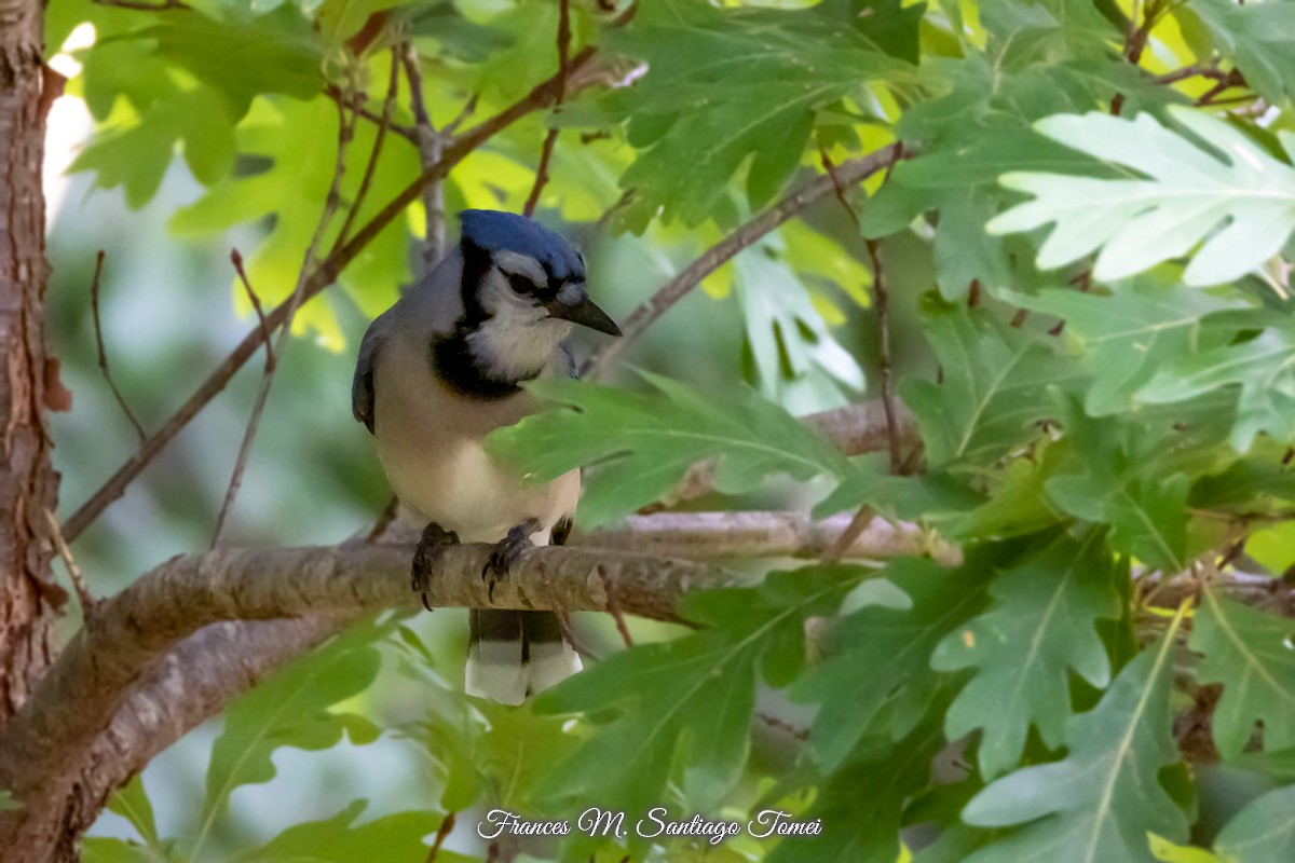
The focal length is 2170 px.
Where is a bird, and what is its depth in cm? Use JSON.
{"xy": [472, 396], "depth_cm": 96.7}
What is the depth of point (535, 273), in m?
0.943
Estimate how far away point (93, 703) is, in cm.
87.8
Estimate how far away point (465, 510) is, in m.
0.997
